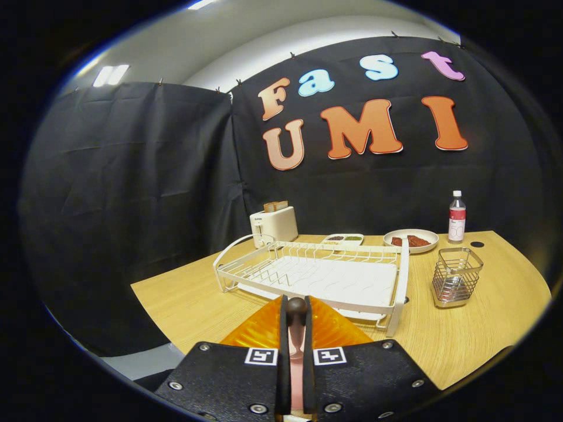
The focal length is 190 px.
What's the camera's distance to the white toaster seen at (272, 225) (meters)?

0.682

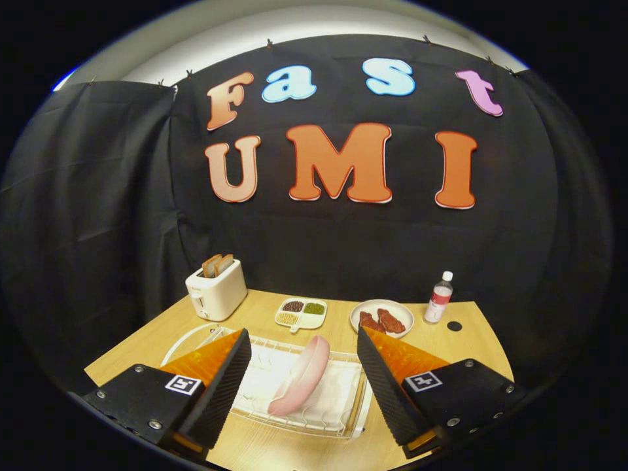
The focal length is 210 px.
What's the camera's distance to the divided white dish seen at (301, 313) (meters)?

0.610

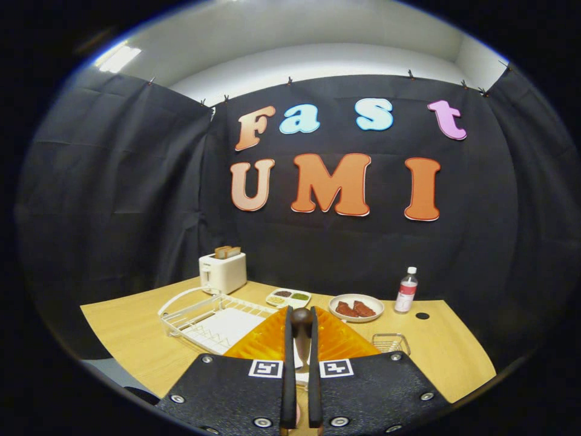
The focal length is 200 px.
What's the camera's distance to the orange plate seen at (265, 344) (meters)?

0.084

